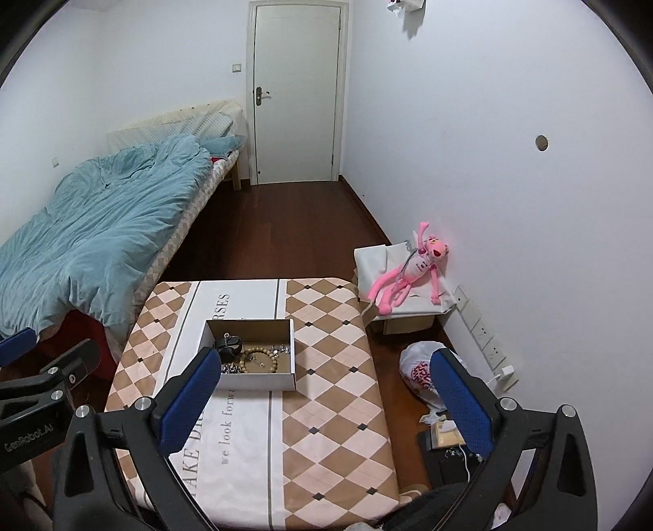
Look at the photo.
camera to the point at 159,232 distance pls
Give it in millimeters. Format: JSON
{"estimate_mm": 727}

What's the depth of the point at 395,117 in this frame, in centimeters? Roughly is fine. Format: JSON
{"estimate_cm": 118}

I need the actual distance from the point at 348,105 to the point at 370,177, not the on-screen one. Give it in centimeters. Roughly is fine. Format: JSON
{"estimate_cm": 91}

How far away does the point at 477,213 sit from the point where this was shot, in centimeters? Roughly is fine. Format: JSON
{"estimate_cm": 74}

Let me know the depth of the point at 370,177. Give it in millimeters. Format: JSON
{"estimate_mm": 1725}

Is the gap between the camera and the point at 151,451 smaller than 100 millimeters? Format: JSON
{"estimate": true}

